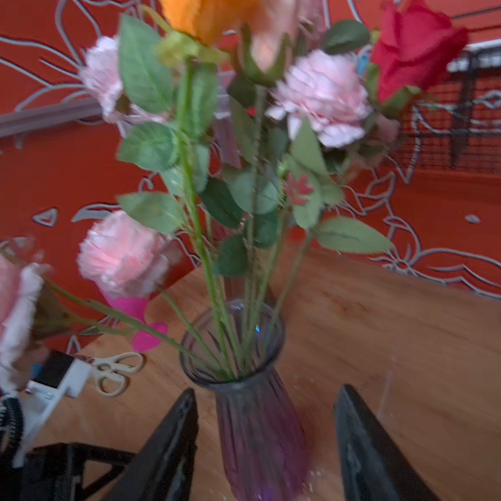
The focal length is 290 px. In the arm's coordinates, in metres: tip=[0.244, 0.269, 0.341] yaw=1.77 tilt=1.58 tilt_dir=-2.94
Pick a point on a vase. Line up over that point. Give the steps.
Vase: at (265, 453)
Spot straight below the gripper: below the picture
Gap right in the picture ≈ -0.046 m
Gap up in the picture ≈ 0.114 m
Picture right, in the arm's axes = (cos(yaw), sin(yaw)) = (cos(1.77), sin(1.77)) = (-0.198, 0.980)
Picture up, in the arm's axes = (-sin(yaw), cos(yaw)) = (-0.980, -0.198)
Move = gap right · picture right + gap up · picture up = -0.046 · (-0.198, 0.980) + 0.114 · (-0.980, -0.198) = (-0.103, -0.068) m
New position = tip + move = (0.244, 0.269) + (-0.103, -0.068) = (0.141, 0.201) m
Length of the move = √((-0.103)² + (-0.068)²) = 0.123 m
Lined up already (within 0.02 m)? 0.123 ≥ 0.02, so no
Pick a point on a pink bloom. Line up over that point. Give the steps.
Pink bloom: at (322, 93)
Spot straight below the gripper: below the picture
Gap right in the picture ≈ 0.053 m
Gap up in the picture ≈ 0.145 m
Picture right, in the arm's axes = (cos(yaw), sin(yaw)) = (cos(1.77), sin(1.77)) = (-0.198, 0.980)
Picture up, in the arm's axes = (-sin(yaw), cos(yaw)) = (-0.980, -0.198)
Move = gap right · picture right + gap up · picture up = 0.053 · (-0.198, 0.980) + 0.145 · (-0.980, -0.198) = (-0.153, 0.023) m
New position = tip + move = (0.244, 0.269) + (-0.153, 0.023) = (0.091, 0.292) m
Length of the move = √((-0.153)² + 0.023²) = 0.155 m
Lined up already (within 0.02 m)? 0.155 ≥ 0.02, so no
